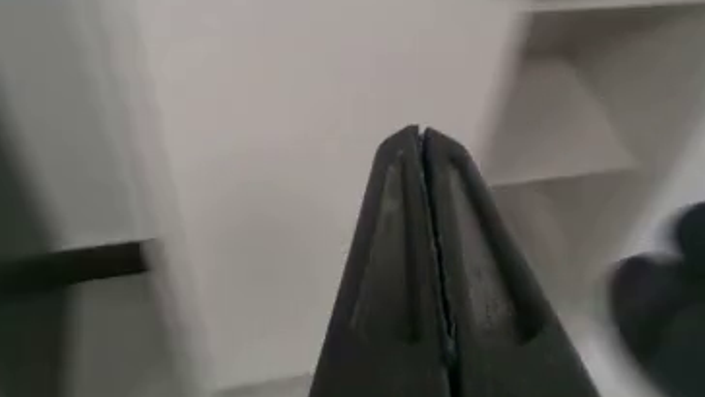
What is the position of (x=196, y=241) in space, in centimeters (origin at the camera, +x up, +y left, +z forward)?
(-3.7, 13.6, 55.9)

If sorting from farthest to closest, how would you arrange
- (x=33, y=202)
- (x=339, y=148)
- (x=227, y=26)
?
(x=33, y=202) → (x=339, y=148) → (x=227, y=26)

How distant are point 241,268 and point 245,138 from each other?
15.4cm

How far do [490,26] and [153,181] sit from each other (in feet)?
0.95

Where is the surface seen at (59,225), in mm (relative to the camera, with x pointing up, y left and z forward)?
(-38, 413, 902)

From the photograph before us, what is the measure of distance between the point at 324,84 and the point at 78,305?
0.77 metres

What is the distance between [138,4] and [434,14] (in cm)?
21.1

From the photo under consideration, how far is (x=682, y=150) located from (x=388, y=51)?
0.38 m

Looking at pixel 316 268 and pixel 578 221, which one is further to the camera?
pixel 578 221

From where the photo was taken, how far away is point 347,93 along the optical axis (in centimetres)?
49.7

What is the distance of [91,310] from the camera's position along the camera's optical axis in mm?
1068

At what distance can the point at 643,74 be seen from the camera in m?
0.67

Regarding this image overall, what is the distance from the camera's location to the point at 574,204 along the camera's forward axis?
31.87 inches

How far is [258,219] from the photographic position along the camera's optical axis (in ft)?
1.85

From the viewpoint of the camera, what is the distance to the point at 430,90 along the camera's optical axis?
520 millimetres

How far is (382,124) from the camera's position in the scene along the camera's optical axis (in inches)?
20.85

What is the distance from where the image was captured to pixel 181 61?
0.44 meters

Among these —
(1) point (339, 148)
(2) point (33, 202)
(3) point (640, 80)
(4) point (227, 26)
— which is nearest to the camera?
(4) point (227, 26)

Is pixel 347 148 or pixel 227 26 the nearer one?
pixel 227 26

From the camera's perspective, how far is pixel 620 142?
698 millimetres

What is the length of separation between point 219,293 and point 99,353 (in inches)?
20.85

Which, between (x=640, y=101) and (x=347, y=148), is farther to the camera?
(x=640, y=101)

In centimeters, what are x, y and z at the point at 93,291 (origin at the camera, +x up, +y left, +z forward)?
(-15.7, 43.6, 108.5)
